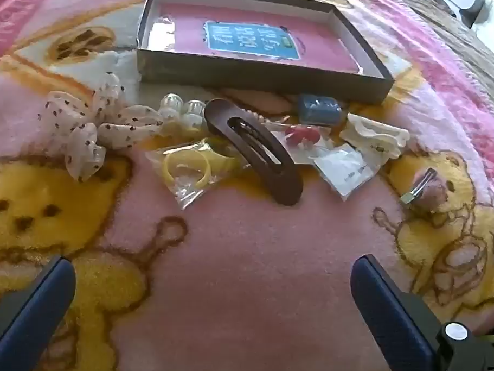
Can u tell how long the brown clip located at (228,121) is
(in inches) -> 4.3 in.
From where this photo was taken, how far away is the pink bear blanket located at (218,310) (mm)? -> 206 mm.
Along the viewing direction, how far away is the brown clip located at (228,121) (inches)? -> 10.9 in.
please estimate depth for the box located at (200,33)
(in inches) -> 16.6 in.
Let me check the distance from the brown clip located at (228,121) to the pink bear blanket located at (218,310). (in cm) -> 15.0 cm.
